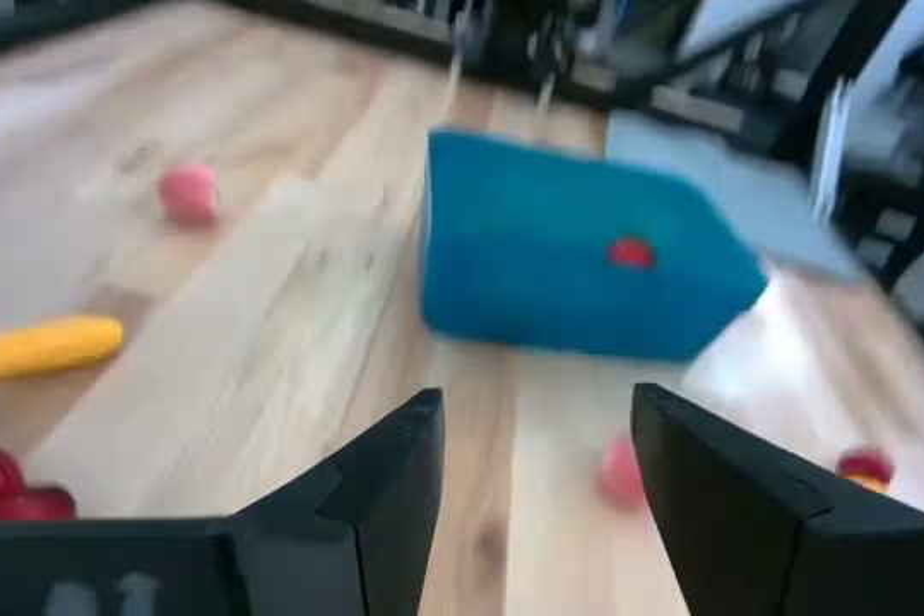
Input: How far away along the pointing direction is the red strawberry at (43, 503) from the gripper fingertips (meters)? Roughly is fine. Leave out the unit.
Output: 0.04
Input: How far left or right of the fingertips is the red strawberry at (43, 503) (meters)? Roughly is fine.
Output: left 0.15
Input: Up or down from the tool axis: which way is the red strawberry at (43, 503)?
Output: down
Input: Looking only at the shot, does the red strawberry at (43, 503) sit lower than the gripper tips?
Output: yes
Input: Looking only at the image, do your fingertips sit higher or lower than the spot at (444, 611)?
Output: higher
